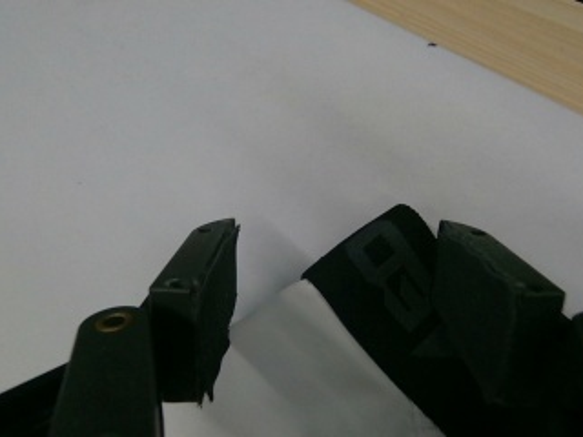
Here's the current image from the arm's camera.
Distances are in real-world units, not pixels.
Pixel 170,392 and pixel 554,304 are 66 mm apart.
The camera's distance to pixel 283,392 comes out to 100 mm.
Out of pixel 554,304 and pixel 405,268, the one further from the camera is pixel 405,268.
